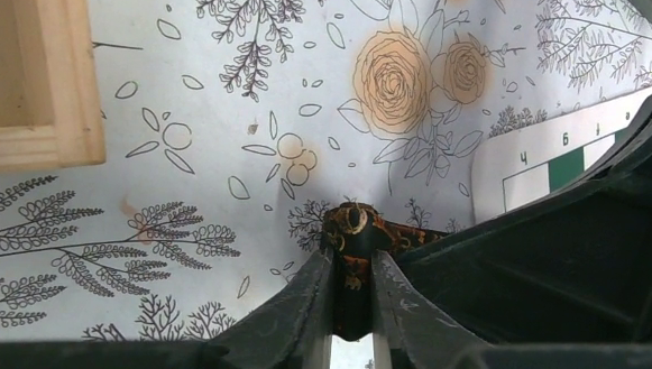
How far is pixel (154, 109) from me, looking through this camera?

approx. 0.138 m

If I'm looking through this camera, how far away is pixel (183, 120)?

approx. 0.142 m

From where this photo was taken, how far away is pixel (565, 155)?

approx. 0.250 m

